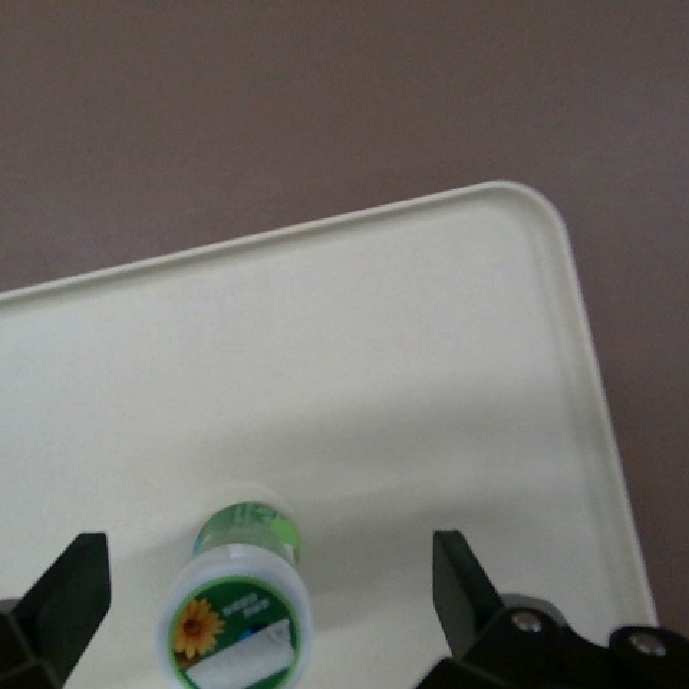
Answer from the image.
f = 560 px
The cream-beige tray @ (416, 373) sideways from the fingers: how far?
a: right by 0.06 m
b: left by 0.06 m
a
which way to nudge the arm for the green gum @ (238, 609), left or right
a: right
b: left
b
Am I supposed to move up or down in my camera frame to point at the green gum @ (238, 609)?
a: up
b: down
b
Given the wrist camera frame, should the end effector be moved up or down to point directly at the cream-beige tray @ (416, 373)?
a: down
b: up
b
How far ahead of the fingertips is the green gum @ (238, 609), measured along the gripper's pointing direction?
a: 0.05 m
b: 0.03 m
b
